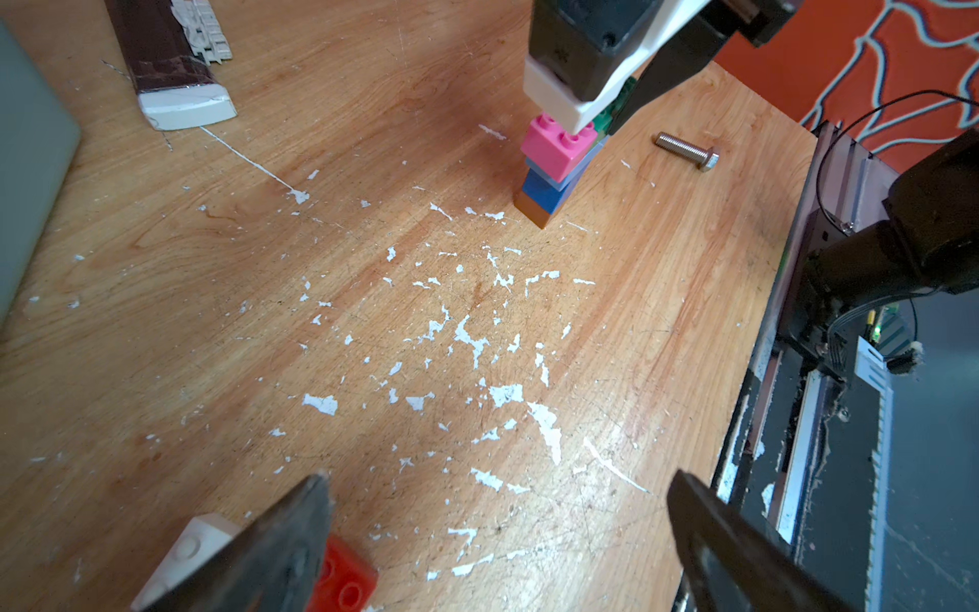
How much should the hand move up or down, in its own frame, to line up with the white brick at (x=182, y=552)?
6.9 centimetres down

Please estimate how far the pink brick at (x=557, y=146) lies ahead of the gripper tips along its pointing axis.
16.2 centimetres

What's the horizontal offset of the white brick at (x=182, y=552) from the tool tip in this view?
13.3 centimetres to the left

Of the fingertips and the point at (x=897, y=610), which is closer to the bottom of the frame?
the point at (x=897, y=610)

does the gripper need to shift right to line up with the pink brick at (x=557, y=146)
yes

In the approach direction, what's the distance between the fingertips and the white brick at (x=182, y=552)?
2.2 centimetres

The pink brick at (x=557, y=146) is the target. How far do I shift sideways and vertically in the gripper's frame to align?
3.8 centimetres to the right and 7.0 centimetres up

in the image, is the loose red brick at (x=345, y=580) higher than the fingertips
no

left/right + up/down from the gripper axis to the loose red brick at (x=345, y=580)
6.8 centimetres to the left and 8.9 centimetres down

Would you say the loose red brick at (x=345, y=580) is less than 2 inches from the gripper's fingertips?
no

